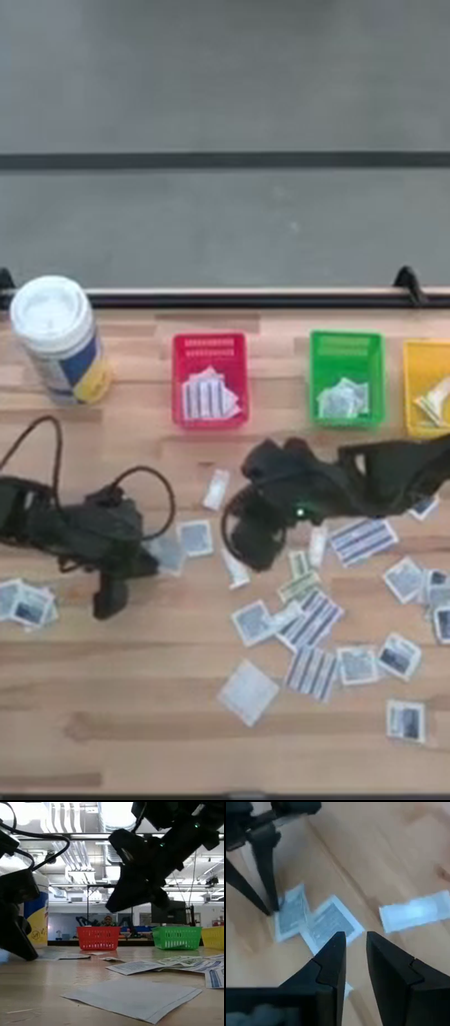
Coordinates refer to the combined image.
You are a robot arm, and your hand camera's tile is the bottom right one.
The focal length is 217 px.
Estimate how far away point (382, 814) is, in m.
0.242
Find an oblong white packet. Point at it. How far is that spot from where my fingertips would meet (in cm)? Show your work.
Where the fingertips would meet: pixel (360, 944), depth ≈ 10.9 cm
Oblong white packet: pixel (419, 912), depth ≈ 18.6 cm
Ahead = object depth - fingertip depth = 18.6 - 10.9 = 7.7 cm
Right of the fingertips ≈ 5.8 cm
Down from the fingertips ≈ -1.4 cm
Straight-line distance = √(ahead² + right² + down²) = √(7.7² + 5.8² + (-1.4)²) = 9.7 cm
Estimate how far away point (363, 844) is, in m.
0.235
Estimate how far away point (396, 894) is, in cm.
19.9
